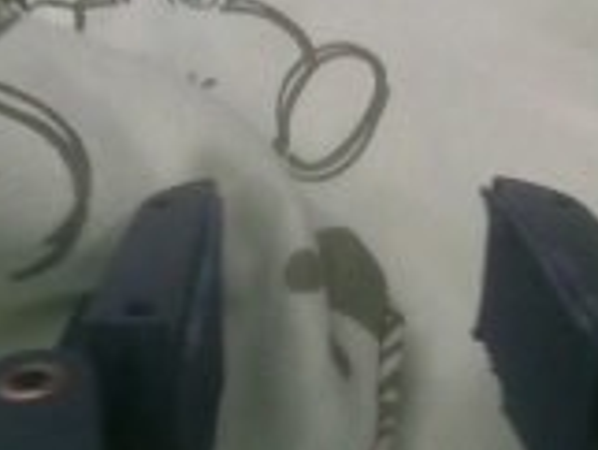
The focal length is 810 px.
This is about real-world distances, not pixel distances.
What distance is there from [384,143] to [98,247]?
0.218 ft

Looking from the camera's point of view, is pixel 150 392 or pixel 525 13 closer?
pixel 150 392

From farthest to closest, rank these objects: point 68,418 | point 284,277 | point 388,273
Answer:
point 388,273 > point 284,277 > point 68,418

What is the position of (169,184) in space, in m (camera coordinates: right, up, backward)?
(-0.018, 0.006, -0.109)

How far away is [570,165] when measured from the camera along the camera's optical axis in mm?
146

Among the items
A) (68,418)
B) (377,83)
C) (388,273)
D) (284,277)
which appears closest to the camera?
(68,418)

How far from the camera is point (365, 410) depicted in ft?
0.344

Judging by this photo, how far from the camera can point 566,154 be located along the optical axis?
0.483 feet

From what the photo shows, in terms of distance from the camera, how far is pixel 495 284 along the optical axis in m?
0.099

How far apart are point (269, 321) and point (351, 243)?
4.2cm

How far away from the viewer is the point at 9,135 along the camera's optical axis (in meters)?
0.098

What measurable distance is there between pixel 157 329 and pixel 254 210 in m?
0.039

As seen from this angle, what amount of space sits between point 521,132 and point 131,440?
10.3cm

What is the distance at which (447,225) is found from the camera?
0.140 metres

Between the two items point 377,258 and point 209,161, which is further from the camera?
point 377,258

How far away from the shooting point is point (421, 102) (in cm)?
15.6

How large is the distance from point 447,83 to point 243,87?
0.131 ft

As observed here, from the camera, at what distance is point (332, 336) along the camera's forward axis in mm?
100

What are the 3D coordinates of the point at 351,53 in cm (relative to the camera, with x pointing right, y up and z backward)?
(1.0, 3.5, -16.3)

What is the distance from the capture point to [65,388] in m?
0.067

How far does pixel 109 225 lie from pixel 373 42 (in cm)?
8.4

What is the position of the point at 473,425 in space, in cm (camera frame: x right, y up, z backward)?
(2.5, -2.9, -11.7)

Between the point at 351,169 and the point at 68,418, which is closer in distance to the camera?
the point at 68,418
